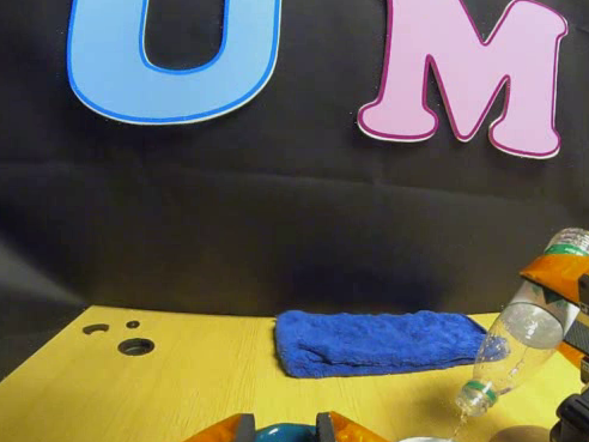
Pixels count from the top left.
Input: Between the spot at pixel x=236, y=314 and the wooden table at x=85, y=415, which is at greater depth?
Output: The spot at pixel x=236, y=314
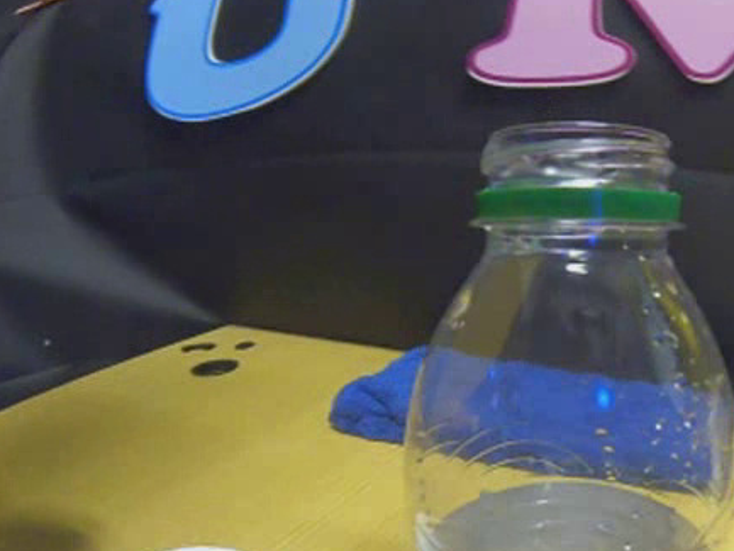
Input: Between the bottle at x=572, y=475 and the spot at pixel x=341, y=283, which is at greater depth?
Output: The spot at pixel x=341, y=283
